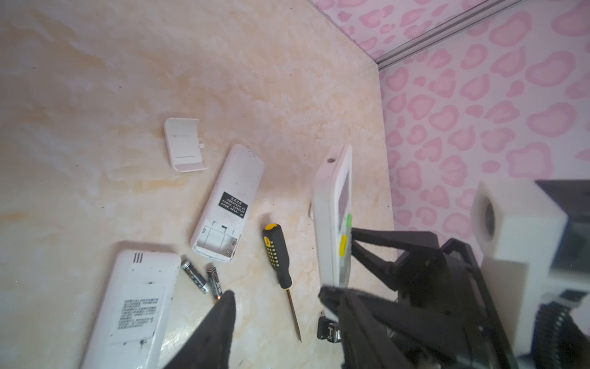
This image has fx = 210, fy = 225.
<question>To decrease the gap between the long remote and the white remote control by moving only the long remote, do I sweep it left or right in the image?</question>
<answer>Right</answer>
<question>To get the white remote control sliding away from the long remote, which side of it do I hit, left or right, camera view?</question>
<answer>Left</answer>
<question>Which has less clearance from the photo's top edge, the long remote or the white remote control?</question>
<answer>The white remote control</answer>
